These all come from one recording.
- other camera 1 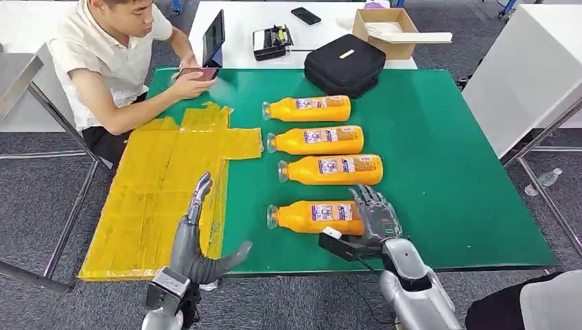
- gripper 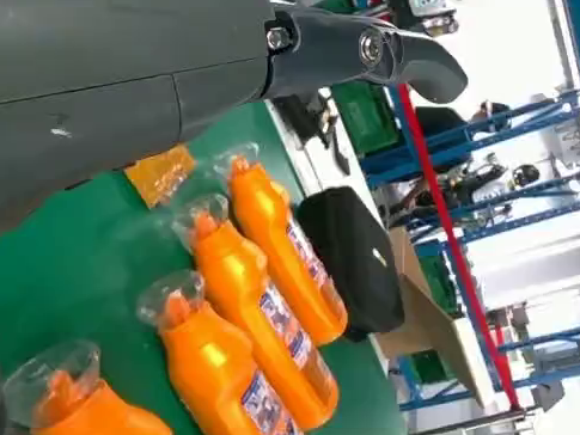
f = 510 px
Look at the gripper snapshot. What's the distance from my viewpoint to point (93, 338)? approximately 16.2 inches
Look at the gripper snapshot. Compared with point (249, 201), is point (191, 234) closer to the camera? yes
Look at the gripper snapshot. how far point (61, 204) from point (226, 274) approximately 6.7 inches
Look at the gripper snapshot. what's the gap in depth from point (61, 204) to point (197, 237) approximately 4.2 inches
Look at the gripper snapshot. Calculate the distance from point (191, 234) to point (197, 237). approximately 0.3 inches
